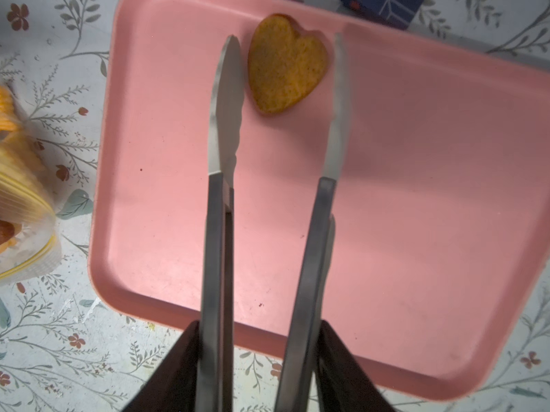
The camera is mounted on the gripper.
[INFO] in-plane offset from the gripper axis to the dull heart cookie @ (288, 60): 1.5 centimetres to the right and 9.7 centimetres up
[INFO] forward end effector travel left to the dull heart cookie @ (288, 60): 10.0 centimetres
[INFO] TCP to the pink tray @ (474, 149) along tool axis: 9.1 centimetres
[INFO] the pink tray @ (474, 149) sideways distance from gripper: 14.0 centimetres to the right
